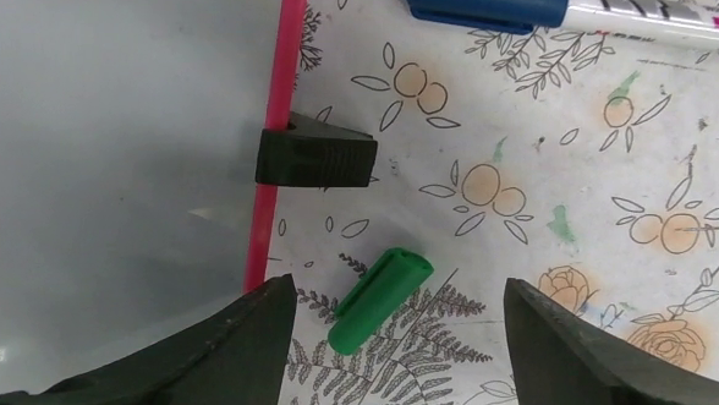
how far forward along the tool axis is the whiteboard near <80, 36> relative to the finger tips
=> 0.9 centimetres
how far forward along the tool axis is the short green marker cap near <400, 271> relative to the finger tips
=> 0.9 centimetres
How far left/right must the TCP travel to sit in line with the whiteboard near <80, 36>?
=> left 5.9 centimetres
